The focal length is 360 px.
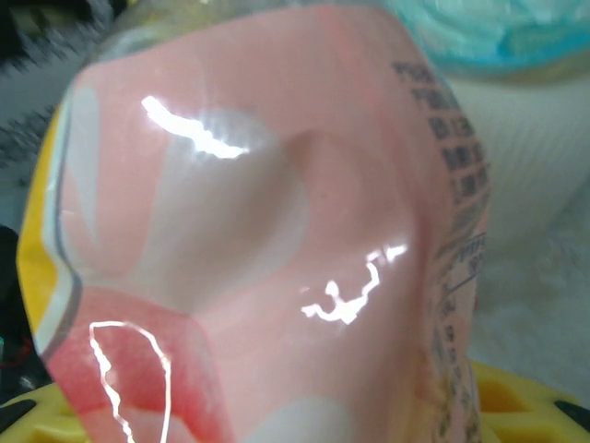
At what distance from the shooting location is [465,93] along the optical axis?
27.0cm

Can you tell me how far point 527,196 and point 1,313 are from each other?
21.78 inches

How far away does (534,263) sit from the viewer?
0.413 meters

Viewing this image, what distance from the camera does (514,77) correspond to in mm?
242

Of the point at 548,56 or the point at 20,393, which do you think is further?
the point at 20,393

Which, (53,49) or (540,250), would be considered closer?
(540,250)

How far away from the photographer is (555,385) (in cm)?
33.5

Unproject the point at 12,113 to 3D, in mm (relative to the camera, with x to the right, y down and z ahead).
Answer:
(-446, -177, 566)

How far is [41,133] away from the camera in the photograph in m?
0.605

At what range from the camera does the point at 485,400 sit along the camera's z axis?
0.233ft

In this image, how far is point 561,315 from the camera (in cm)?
37.5

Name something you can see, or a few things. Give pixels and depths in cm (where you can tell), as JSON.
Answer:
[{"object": "pink bottle", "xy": [277, 232]}, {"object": "bin", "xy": [516, 92], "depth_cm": 25.2}]

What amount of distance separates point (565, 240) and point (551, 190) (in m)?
0.136

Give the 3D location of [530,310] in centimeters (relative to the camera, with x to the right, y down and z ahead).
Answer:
(25.0, 9.1, 38.2)

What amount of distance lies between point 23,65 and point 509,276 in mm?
720

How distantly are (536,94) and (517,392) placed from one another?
0.253m

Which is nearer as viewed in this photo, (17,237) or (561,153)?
(561,153)

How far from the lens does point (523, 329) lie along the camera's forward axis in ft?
1.217
